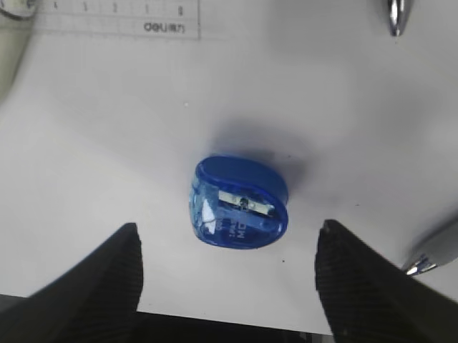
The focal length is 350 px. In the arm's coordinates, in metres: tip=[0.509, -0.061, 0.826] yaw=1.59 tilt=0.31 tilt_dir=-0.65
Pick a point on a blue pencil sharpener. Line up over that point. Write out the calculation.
Blue pencil sharpener: at (239, 196)
Spot straight below the gripper: (234, 197)
Error right in the picture ≈ 0.002 m
Error up in the picture ≈ 0.000 m
Picture right, in the arm's axes = (cos(yaw), sin(yaw)) = (cos(1.59), sin(1.59)) = (-0.019, 1.000)
Picture up, in the arm's axes = (-sin(yaw), cos(yaw)) = (-1.000, -0.019)
Move = error right × picture right + error up × picture up = 0.002 × (-0.019, 1.000) + 0.000 × (-1.000, -0.019) = (0.000, 0.002) m
Target = tip + move = (0.509, -0.061) + (0.000, 0.002) = (0.509, -0.059) m
Distance to move = √(0.000² + 0.002²) = 0.002 m
Lined up before the move (within 0.02 m)? 0.002 < 0.02, so yes
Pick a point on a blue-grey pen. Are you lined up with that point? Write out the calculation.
Blue-grey pen: at (438, 250)
Spot straight below the gripper: (234, 197)
Error right in the picture ≈ 0.084 m
Error up in the picture ≈ -0.024 m
Picture right, in the arm's axes = (cos(yaw), sin(yaw)) = (cos(1.59), sin(1.59)) = (-0.019, 1.000)
Picture up, in the arm's axes = (-sin(yaw), cos(yaw)) = (-1.000, -0.019)
Move = error right × picture right + error up × picture up = 0.084 × (-0.019, 1.000) + (-0.024) × (-1.000, -0.019) = (0.022, 0.084) m
Target = tip + move = (0.509, -0.061) + (0.022, 0.084) = (0.531, 0.023) m
Distance to move = √(0.022² + 0.084²) = 0.087 m
Lined up (within 0.02 m)? 0.087 ≥ 0.02, so no
